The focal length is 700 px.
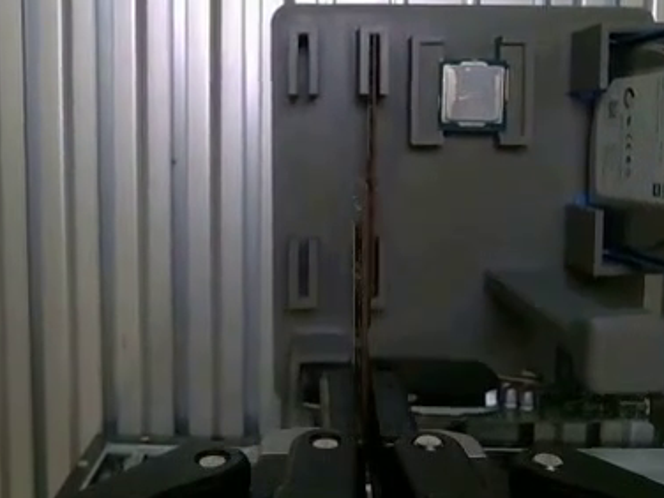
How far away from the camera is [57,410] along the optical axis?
39.1 centimetres

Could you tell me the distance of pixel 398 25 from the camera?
0.361 meters

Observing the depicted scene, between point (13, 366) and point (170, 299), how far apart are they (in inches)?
3.74

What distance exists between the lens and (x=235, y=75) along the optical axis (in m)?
0.369

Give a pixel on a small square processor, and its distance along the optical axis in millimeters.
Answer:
(474, 96), 359 millimeters

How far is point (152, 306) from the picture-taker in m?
0.385

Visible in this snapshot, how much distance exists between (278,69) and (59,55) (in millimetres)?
118

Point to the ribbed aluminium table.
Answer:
[99, 126]

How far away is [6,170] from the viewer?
368 millimetres

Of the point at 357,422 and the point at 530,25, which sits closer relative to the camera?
the point at 357,422

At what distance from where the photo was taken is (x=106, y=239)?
0.378 metres

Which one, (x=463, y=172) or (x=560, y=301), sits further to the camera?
(x=463, y=172)

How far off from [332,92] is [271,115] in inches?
1.41

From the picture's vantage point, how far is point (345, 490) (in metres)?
0.103

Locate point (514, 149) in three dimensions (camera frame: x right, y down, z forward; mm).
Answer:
(98, -54, 375)

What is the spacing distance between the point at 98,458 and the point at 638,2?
37.9cm

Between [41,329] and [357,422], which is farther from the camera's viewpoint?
[41,329]

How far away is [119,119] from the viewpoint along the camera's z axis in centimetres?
36.8

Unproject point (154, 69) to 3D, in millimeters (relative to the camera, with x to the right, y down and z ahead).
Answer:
(-95, -96, 366)

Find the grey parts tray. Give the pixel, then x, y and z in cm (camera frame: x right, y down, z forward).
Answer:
[452, 248], at (6.5, -0.1, 38.2)
